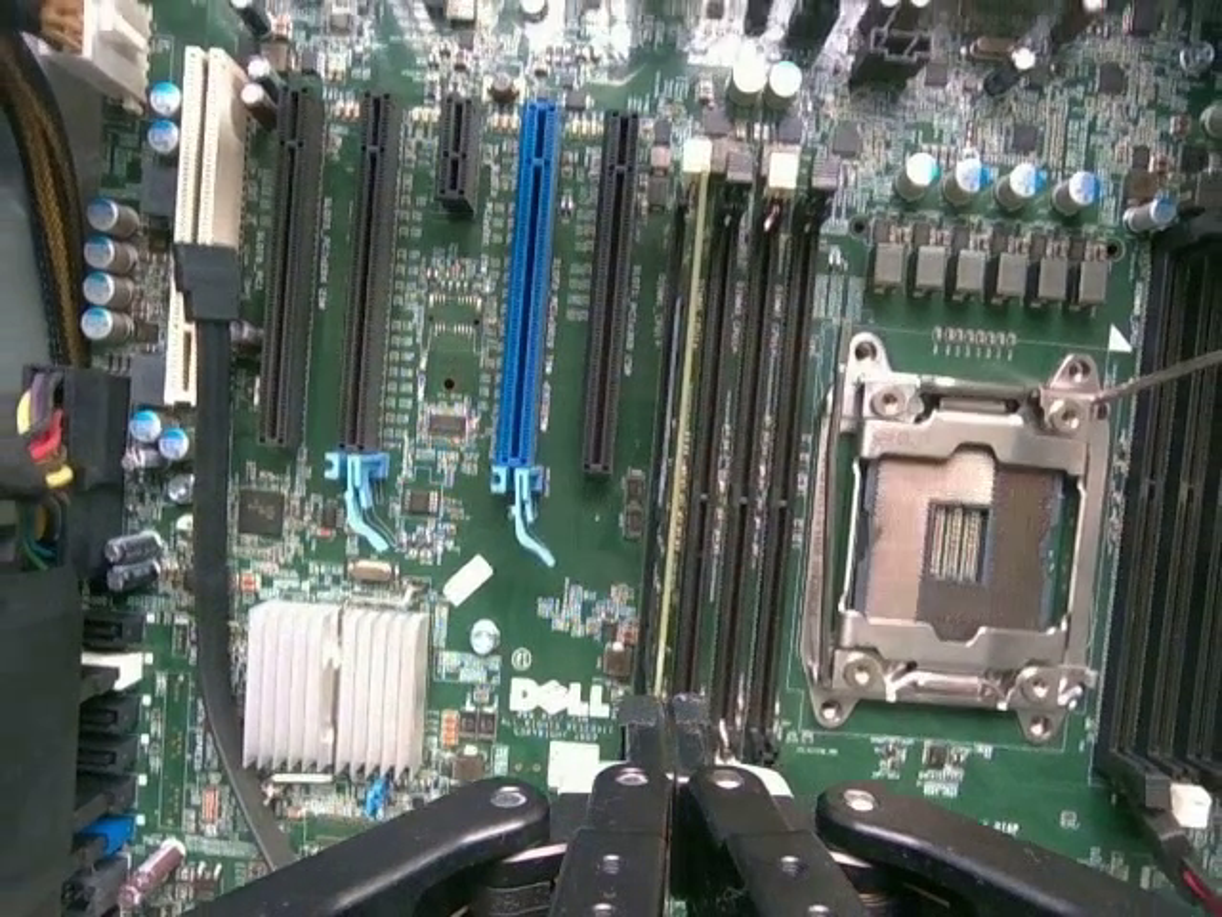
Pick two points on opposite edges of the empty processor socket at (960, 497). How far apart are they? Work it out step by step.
Physical span ≈ 8.4 cm
Edges: (945, 703), (969, 379)
Span in the image = sqrt((969 - 945)^2 + (703 - 379)^2) = 325 px
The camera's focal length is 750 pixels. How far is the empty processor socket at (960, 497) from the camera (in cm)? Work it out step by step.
Distance from the camera = focal length * physical span / span in the image = 750 * 8.4 / 325 = 19.4 cm
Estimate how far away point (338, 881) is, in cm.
8.1
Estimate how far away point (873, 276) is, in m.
0.191
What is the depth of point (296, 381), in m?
0.193
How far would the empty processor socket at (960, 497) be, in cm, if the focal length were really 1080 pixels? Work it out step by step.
Distance from the camera = focal length * physical span / span in the image = 1080 * 8.4 / 325 = 27.9 cm
